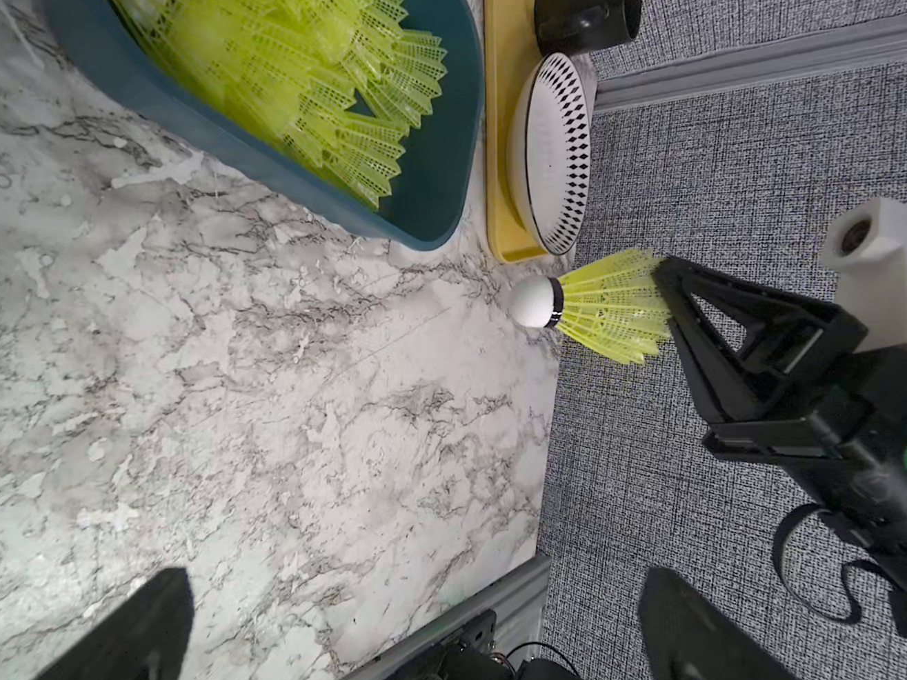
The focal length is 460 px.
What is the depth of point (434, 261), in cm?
41.3
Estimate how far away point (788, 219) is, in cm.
62.8
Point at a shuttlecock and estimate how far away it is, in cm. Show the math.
Pixel: (603, 306)
Opposite edges: (579, 268), (603, 354)
Span in pixels = √((603 - 579)² + (354 - 268)²) = 89 px
Real span ≈ 4.6 cm
Distance from the camera = focal length × real span / span in pixels = 460 × 4.6 / 89 = 23.8 cm
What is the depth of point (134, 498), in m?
0.227
